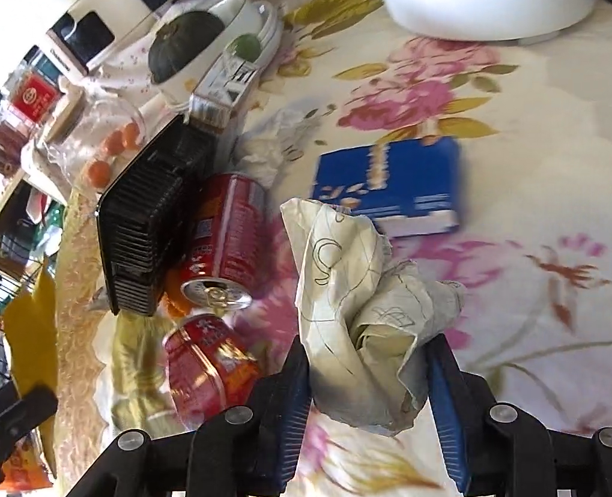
The z-distance from the camera to pixel <526, 224> is one hundred seventy-eight millimetres.
The z-distance from the camera to pixel <231, 250> is two hundred thirty-two millimetres.
The z-distance from the camera to pixel <555, 190> is one hundred seventy-six millimetres.
The z-distance from the camera to pixel <554, 238> is one hundred sixty-six millimetres.
The z-distance from the camera to pixel <379, 491> is one hundred fifty-six millimetres.
The z-distance from the camera to pixel <534, 352> is one hundred forty-nine millimetres.
Pixel <440, 215> and pixel <555, 190> are seventy-four millimetres apart.
